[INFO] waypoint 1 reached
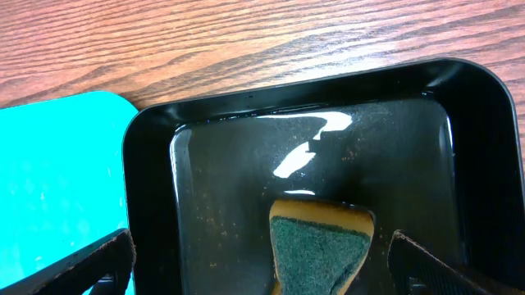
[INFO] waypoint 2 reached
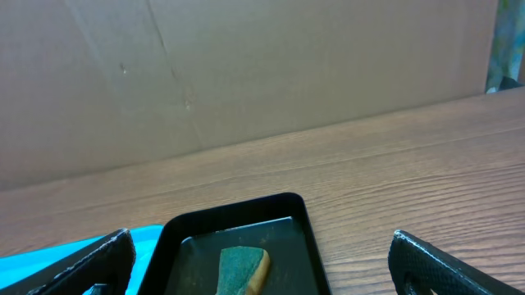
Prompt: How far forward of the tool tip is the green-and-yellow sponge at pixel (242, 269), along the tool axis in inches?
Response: Looks like 5.0 inches.

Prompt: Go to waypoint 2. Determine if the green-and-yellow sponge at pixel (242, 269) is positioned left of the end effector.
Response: yes

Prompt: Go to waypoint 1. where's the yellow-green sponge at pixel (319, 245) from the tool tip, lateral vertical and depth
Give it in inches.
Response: Estimate: 1.2 inches right, 1.2 inches down and 1.2 inches forward.

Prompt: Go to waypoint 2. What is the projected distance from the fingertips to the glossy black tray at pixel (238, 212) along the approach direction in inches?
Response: About 8.7 inches along the axis.

